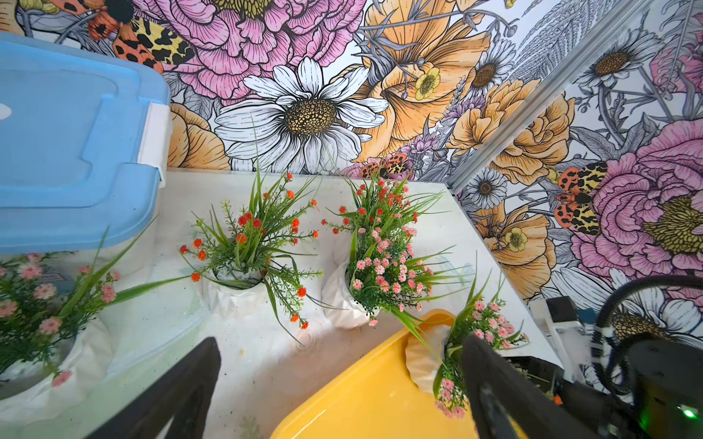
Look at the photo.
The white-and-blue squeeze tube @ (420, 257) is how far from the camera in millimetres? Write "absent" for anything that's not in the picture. absent
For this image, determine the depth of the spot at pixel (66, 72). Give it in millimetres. 250 mm
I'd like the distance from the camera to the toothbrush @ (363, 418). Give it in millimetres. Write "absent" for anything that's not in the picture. absent
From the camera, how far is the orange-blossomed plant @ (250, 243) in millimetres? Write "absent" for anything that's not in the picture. 274 mm
